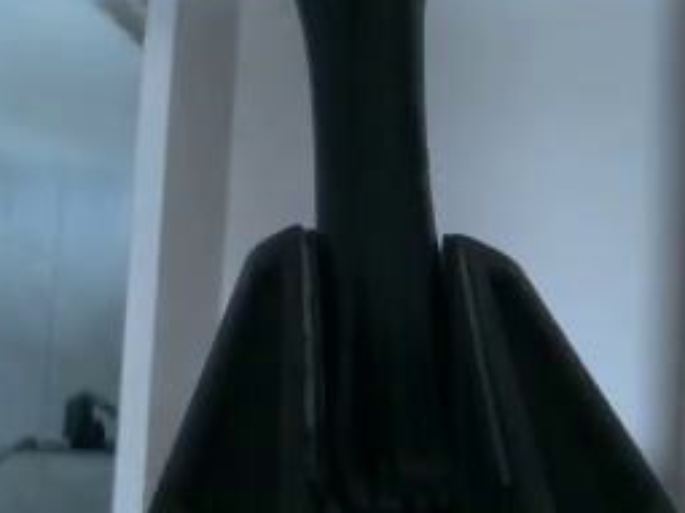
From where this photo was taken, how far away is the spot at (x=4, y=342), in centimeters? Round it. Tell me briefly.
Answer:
Along the camera's viewing axis, the spot at (x=4, y=342) is 105 cm out.
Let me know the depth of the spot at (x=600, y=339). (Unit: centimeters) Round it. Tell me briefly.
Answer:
The spot at (x=600, y=339) appears at a camera distance of 60 cm.
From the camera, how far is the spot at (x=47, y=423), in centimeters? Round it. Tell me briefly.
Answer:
Measured from the camera, the spot at (x=47, y=423) is 103 cm away.
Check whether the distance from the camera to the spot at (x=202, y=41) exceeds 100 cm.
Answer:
nope
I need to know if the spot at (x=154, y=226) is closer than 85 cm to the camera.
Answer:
yep
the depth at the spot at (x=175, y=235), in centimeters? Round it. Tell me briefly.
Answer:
The estimated depth of the spot at (x=175, y=235) from the camera is 52 cm.
